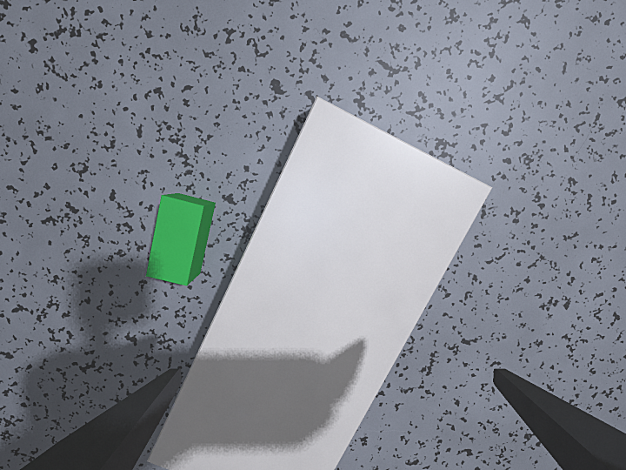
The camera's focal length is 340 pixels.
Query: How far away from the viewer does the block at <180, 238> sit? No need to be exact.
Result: 19 cm.
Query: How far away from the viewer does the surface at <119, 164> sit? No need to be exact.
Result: 21 cm.
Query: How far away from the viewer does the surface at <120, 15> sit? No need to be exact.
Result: 19 cm.
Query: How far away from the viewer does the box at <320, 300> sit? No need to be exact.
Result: 20 cm.
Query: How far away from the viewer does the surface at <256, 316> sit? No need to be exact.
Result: 20 cm.
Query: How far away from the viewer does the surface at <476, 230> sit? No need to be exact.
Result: 22 cm.
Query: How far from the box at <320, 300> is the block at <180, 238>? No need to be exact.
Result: 8 cm.
